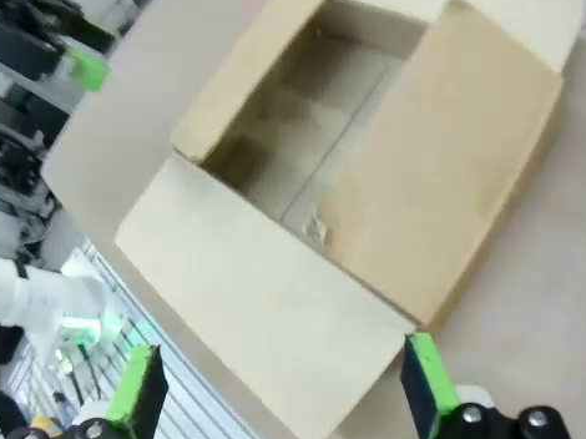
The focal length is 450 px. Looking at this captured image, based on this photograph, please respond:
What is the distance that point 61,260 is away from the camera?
2.110 meters

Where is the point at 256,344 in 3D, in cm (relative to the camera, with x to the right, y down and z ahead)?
(-3.2, 11.1, 38.9)

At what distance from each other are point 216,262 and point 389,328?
18.3 centimetres

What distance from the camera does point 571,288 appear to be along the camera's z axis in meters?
0.377

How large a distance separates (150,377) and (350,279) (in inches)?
10.62

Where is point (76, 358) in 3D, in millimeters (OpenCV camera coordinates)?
(-395, 257, 736)

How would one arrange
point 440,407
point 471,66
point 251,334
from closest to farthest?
point 440,407 < point 471,66 < point 251,334

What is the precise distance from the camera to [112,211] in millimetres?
672

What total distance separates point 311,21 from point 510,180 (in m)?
0.360

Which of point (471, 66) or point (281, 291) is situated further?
point (281, 291)

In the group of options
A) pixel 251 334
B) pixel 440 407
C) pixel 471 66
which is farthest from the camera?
pixel 251 334

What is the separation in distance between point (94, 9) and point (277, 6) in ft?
9.105

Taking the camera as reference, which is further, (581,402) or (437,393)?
(581,402)

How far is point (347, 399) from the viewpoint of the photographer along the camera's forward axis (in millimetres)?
340

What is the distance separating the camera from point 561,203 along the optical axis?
0.403 meters

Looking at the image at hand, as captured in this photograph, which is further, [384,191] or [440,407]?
[384,191]

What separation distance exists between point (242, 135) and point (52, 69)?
1.089ft

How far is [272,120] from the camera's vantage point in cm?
58.2

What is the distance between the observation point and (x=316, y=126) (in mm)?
550

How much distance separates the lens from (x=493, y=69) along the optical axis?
0.333 metres

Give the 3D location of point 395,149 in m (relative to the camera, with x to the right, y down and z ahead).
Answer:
(0.079, -0.054, 0.337)

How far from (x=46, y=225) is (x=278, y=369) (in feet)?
7.610

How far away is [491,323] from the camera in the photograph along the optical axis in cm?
40.3
